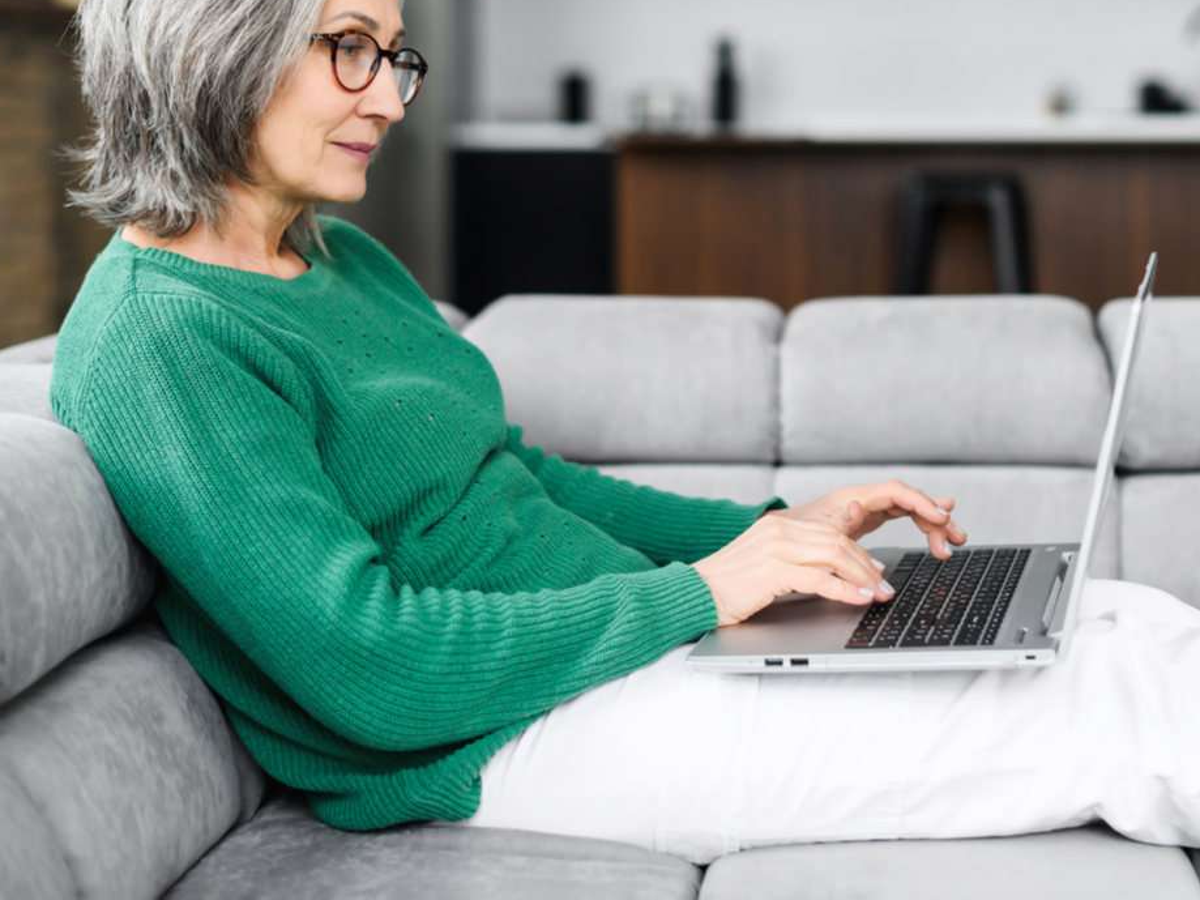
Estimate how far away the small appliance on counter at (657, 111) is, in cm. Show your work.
Opposite edges: (628, 108), (694, 108)
Actual size ≈ 26.6 cm
Size in the image = 694 − 628 = 66 px
Focal length ≈ 1360 px
Depth = focal length × actual size / size in the image = 1360 × 26.6 / 66 = 548.1 cm
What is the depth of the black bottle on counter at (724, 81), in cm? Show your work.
Opposite edges: (727, 38), (723, 126)
Actual size ≈ 37.3 cm
Size in the image = √((727 − 723)² + (126 − 38)²) = 88 px
Depth = focal length × actual size / size in the image = 1360 × 37.3 / 88 = 576.5 cm
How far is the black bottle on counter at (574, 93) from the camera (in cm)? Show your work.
Opposite edges: (575, 70), (575, 123)
Actual size ≈ 22.5 cm
Size in the image = 123 − 70 = 53 px
Depth = focal length × actual size / size in the image = 1360 × 22.5 / 53 = 577.4 cm
